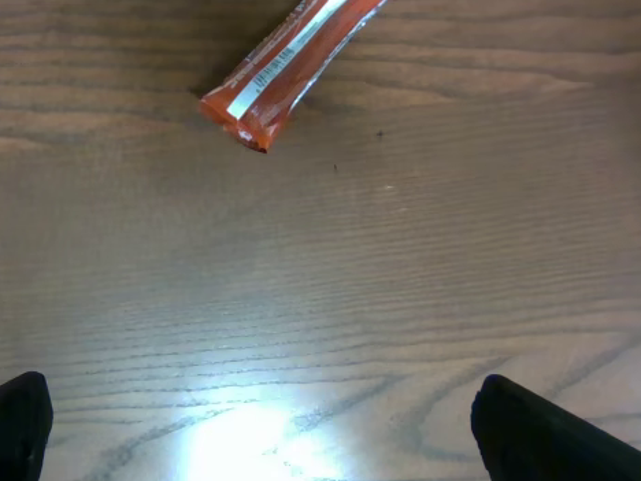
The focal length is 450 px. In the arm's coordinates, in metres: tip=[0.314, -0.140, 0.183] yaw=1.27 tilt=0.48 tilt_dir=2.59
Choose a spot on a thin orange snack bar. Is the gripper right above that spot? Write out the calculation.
Thin orange snack bar: at (248, 104)
Going straight down, the gripper lands at: (218, 297)
Gap right in the picture: about 0.015 m
Gap up in the picture: about 0.116 m
Picture right, in the arm's axes = (cos(yaw), sin(yaw)) = (cos(1.27), sin(1.27)) = (0.296, 0.955)
Picture up, in the arm's axes = (-sin(yaw), cos(yaw)) = (-0.955, 0.296)
Move = gap right * picture right + gap up * picture up = 0.015 * (0.296, 0.955) + 0.116 * (-0.955, 0.296) = (-0.106, 0.049) m
New position = tip + move = (0.314, -0.140) + (-0.106, 0.049) = (0.208, -0.091) m
Length of the move = sqrt((-0.106)^2 + 0.049^2) = 0.117 m
Lined up (within 0.02 m)? 0.117 >= 0.02, so no
